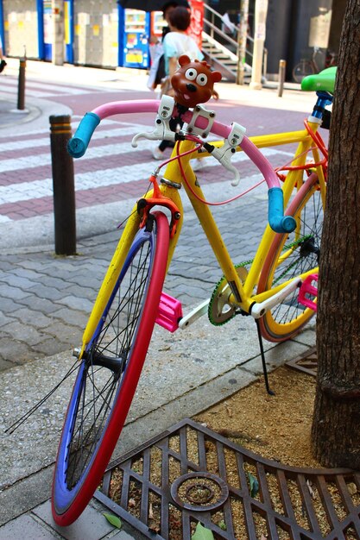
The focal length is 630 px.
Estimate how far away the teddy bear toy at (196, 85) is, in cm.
220.3
